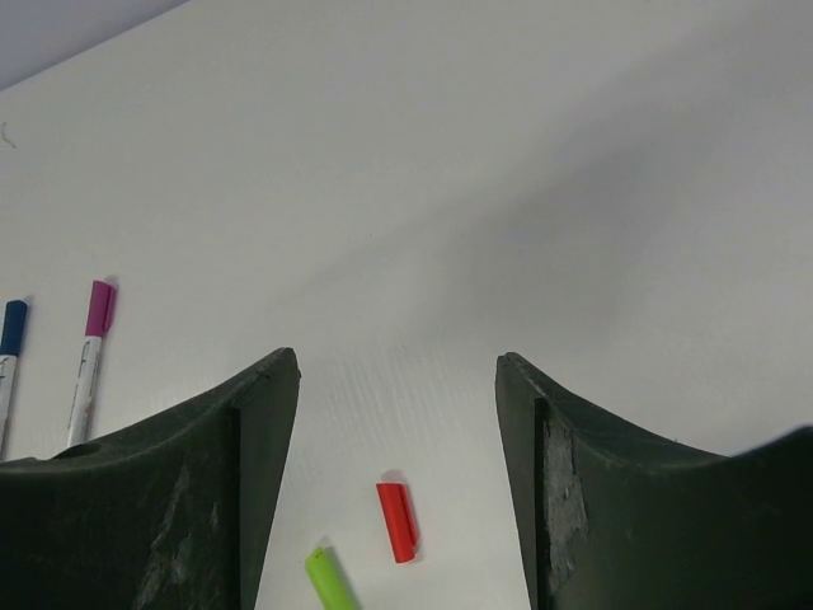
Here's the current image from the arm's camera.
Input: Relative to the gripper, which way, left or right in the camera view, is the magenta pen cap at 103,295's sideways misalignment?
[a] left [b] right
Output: a
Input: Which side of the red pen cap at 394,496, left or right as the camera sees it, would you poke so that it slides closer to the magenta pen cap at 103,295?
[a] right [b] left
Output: a
